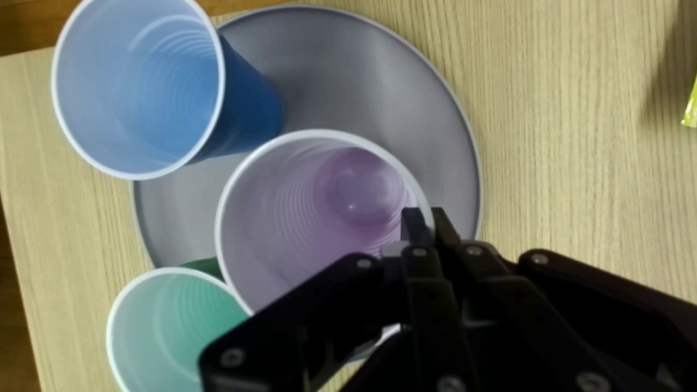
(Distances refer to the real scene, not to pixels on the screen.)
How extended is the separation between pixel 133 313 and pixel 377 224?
0.147 meters

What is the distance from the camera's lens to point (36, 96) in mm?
336

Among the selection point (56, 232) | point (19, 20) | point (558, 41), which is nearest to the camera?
point (558, 41)

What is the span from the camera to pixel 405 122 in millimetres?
279

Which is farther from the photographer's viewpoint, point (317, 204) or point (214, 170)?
point (214, 170)

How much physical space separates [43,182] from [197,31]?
0.242 metres

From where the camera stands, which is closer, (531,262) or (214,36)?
(531,262)

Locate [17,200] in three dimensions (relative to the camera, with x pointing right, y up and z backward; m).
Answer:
(-0.297, -0.004, -0.355)

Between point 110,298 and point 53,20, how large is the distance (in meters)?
1.155

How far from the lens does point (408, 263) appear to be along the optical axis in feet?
0.397

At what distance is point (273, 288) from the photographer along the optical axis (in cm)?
17.1

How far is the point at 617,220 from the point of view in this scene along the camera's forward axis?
26.4 centimetres

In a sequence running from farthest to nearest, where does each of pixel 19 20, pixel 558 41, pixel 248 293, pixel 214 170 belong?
pixel 19 20 → pixel 214 170 → pixel 558 41 → pixel 248 293

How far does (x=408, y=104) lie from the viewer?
0.276 meters

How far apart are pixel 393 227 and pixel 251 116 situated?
4.30 inches

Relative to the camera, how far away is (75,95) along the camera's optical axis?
0.192 meters

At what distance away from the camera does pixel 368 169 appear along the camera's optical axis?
258 millimetres

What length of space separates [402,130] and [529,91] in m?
0.087

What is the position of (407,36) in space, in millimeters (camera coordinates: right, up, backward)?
(39, 110, -276)

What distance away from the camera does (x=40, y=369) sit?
14.79 inches

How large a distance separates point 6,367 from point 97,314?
1.559 metres

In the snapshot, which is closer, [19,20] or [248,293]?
[248,293]

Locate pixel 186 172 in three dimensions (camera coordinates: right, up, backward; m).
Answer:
(-0.130, 0.018, -0.314)
